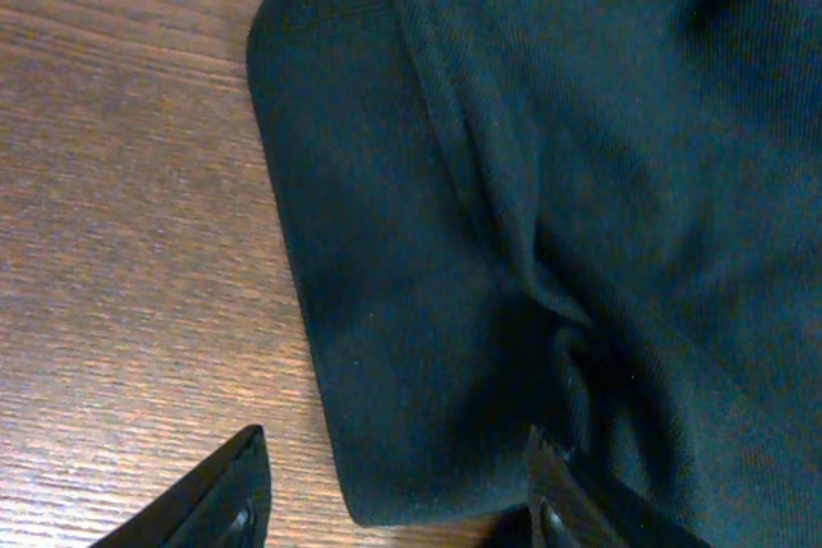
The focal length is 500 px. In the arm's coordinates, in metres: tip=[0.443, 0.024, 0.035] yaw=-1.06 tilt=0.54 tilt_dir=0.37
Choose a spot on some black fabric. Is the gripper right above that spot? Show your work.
Black fabric: at (577, 174)
Spot straight below the gripper: (385, 407)
Gap right in the picture: about 0.058 m
Gap up in the picture: about 0.068 m
Picture right, in the arm's axes = (cos(yaw), sin(yaw)) = (cos(-1.06), sin(-1.06)) = (0.489, -0.872)
Picture up, in the arm's axes = (-sin(yaw), cos(yaw)) = (0.872, 0.489)
Move = gap right * picture right + gap up * picture up = 0.058 * (0.489, -0.872) + 0.068 * (0.872, 0.489) = (0.088, -0.017) m
Goal = tip + move = (0.443, 0.024) + (0.088, -0.017) = (0.531, 0.007) m
Distance to move = sqrt(0.088^2 + (-0.017)^2) = 0.090 m
Lined up (within 0.02 m)? 0.090 >= 0.02, so no
